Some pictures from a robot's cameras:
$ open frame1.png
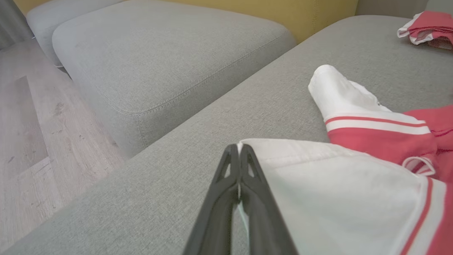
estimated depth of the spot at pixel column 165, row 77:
459 millimeters.
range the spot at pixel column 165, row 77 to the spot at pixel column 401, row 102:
422 millimeters.
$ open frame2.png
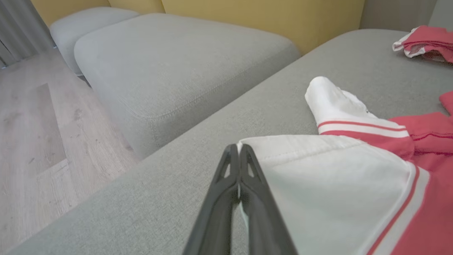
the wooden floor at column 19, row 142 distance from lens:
1112 millimeters.
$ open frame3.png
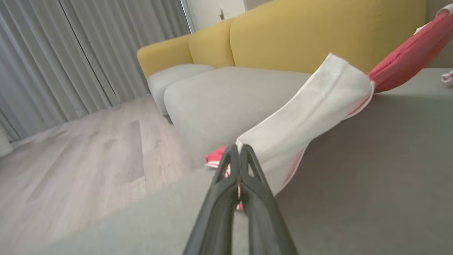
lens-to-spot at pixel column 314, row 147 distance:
314 millimeters.
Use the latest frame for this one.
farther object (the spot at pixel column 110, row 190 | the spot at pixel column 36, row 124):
The spot at pixel column 36, row 124.
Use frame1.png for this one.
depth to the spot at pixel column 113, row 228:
202 millimeters.
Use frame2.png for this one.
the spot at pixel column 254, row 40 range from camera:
634 millimeters.
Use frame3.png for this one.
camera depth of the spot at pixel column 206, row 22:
2594 millimeters.
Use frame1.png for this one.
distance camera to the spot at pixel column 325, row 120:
213 millimeters.
